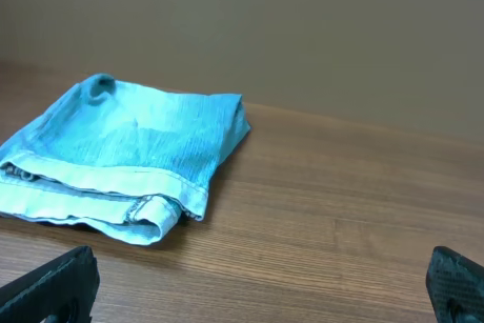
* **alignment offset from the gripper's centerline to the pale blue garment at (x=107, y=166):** Left by 6.1 inches and down by 3.8 inches
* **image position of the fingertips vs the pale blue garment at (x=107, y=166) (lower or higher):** Lower
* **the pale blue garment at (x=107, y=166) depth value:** 13.1 inches
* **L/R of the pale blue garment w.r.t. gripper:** Left
